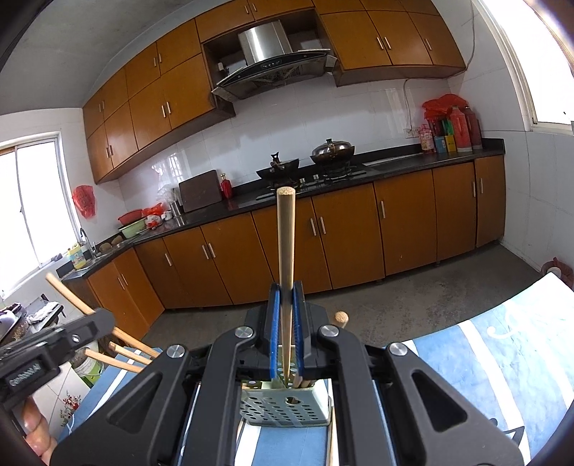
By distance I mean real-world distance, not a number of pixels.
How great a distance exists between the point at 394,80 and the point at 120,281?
9.268 feet

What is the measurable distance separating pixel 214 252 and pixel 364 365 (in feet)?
5.025

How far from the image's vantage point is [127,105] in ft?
4.462

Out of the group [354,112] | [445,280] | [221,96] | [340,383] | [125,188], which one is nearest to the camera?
[340,383]

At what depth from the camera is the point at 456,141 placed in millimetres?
1236

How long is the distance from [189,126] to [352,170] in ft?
4.310

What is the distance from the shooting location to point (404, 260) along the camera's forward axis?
136.6 cm

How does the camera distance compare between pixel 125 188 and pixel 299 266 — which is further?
pixel 125 188

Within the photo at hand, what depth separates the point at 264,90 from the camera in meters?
1.565

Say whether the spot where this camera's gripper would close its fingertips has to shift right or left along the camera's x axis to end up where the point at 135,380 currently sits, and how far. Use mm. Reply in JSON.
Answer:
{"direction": "left", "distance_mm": 51}

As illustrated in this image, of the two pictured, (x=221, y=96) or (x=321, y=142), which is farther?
(x=321, y=142)

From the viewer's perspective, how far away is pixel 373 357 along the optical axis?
69 millimetres

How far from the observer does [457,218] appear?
1197mm

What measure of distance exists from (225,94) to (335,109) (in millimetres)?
885

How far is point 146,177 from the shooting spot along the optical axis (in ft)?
6.557

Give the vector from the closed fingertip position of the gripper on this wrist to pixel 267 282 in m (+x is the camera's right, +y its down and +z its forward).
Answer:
(-0.138, 0.313, 1.403)

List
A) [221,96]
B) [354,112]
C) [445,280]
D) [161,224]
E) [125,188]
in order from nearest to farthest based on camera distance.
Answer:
[445,280] → [221,96] → [354,112] → [161,224] → [125,188]

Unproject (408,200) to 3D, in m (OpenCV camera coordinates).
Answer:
(0.751, -0.197, 1.219)

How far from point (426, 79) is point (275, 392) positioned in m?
2.324

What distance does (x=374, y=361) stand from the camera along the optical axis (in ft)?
0.222

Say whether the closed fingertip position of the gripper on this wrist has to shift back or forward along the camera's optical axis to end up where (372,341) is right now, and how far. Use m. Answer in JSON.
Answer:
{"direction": "forward", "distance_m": 0.905}

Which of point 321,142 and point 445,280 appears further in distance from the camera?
point 321,142

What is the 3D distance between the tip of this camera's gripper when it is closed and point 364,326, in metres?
1.237

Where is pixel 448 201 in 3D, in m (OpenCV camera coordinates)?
(1.074, -0.208, 1.171)

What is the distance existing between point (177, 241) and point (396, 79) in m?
2.253

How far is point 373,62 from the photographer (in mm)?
1103

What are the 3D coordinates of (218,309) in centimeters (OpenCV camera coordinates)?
(-58.0, 64.8, 173.6)
